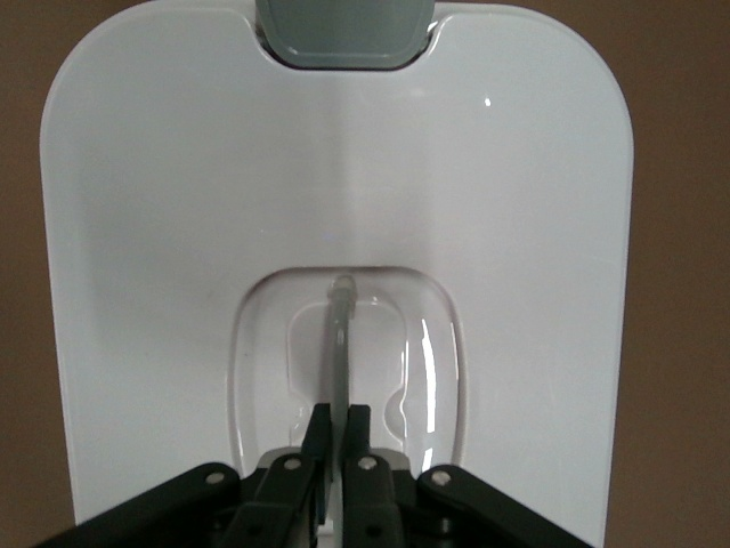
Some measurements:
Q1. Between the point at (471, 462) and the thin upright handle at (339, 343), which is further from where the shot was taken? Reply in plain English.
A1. It's the point at (471, 462).

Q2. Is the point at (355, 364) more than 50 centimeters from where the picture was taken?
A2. No.

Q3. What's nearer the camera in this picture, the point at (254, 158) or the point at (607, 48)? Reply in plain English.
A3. The point at (254, 158) is in front.

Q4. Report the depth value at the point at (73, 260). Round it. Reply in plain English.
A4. Roughly 17 centimeters.

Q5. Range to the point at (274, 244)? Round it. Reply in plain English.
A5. Approximately 18 centimeters.

